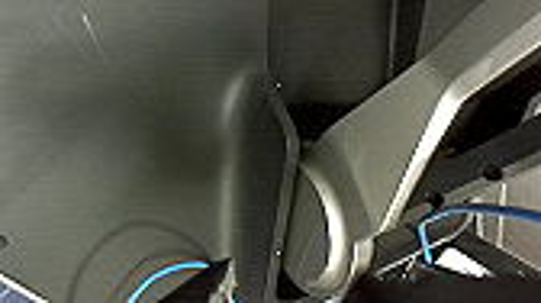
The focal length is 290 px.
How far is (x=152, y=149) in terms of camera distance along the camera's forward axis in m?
0.194

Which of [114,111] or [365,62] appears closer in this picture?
[114,111]

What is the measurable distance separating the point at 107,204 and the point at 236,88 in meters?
0.118

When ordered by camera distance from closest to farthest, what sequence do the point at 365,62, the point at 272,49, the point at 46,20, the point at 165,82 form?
the point at 46,20 < the point at 165,82 < the point at 272,49 < the point at 365,62

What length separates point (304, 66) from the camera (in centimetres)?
28.0

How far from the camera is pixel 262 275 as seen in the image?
0.248 metres

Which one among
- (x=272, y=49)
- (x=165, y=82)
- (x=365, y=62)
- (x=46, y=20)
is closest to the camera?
(x=46, y=20)

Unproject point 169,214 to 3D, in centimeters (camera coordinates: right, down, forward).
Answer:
(-7.1, 4.0, 21.1)

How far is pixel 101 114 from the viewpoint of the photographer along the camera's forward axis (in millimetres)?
173

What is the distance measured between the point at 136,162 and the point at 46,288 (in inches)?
3.80

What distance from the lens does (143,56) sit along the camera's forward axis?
177 mm

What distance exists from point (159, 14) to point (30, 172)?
11.9 centimetres

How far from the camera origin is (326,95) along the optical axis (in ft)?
0.998

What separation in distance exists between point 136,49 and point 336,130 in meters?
0.138

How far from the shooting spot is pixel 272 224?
22.5 cm

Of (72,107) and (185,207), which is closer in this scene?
(72,107)

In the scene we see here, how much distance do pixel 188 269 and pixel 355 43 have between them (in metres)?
0.273

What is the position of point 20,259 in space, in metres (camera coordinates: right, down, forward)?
(-0.146, 0.059, 0.171)

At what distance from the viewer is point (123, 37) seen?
16.9cm

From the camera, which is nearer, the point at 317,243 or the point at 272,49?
the point at 317,243

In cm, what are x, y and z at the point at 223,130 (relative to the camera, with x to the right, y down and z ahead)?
(-3.2, -2.1, 21.4)

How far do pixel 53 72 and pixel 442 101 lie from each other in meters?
0.209

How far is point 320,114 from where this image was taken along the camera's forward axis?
307 millimetres
